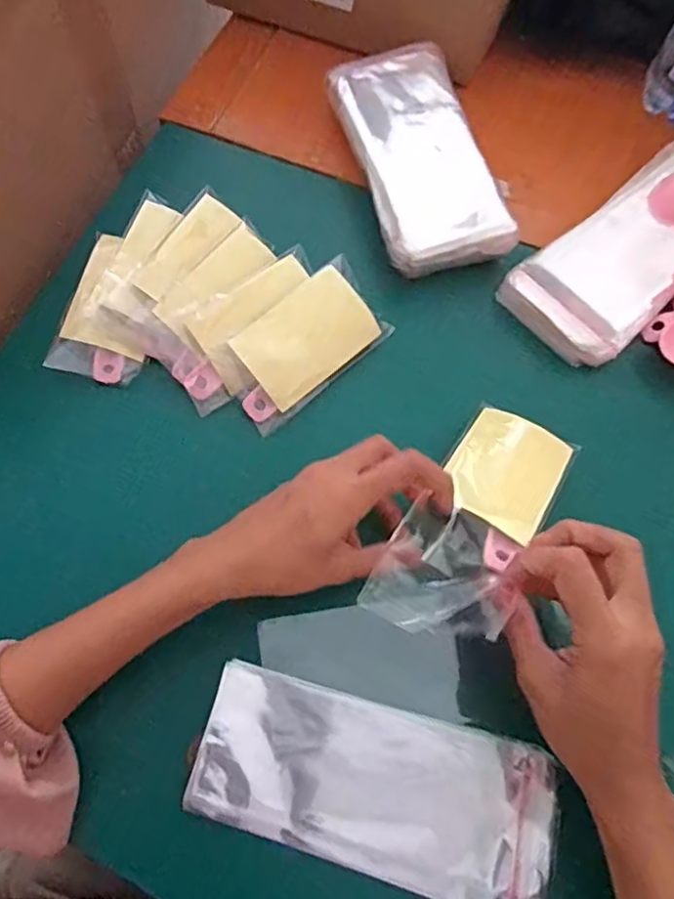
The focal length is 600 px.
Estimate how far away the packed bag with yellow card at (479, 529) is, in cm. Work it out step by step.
Endpoints: (526, 419), (409, 632)
Actual size ≈ 13.6 cm
Size in the image = √((526 - 409)² + (632 - 419)²) = 243 px
Distance from the camera = focal length · actual size / size in the image = 600 · 13.6 / 243 = 33.6 cm
